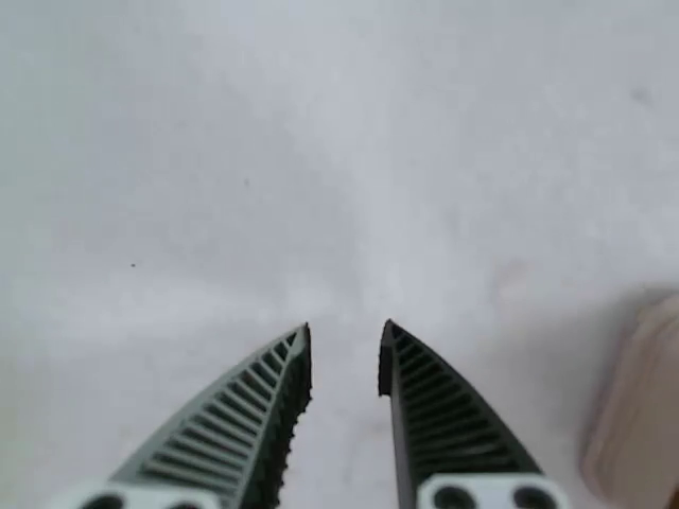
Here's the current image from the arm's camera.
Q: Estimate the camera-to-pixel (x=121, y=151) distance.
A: about 12.5 cm
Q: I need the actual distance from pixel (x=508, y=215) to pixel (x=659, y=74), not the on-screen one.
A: about 5.4 cm
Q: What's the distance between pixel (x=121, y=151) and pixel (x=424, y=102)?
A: about 8.0 cm
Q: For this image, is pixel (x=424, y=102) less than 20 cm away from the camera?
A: yes
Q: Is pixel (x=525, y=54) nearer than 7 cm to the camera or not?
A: no
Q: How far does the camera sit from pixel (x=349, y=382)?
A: about 14.0 cm
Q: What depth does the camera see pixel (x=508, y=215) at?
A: about 13.3 cm
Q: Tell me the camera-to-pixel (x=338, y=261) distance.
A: about 13.3 cm
